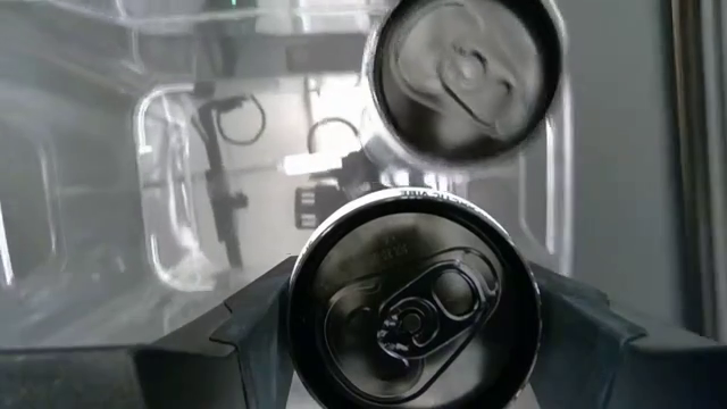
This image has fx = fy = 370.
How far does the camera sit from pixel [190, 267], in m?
about 0.255 metres
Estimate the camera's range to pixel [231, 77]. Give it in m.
about 0.245 metres
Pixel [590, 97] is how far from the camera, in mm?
about 255 millimetres
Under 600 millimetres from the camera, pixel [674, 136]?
yes
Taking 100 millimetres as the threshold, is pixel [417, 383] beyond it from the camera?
no
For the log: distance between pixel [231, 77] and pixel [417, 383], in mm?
about 230 millimetres
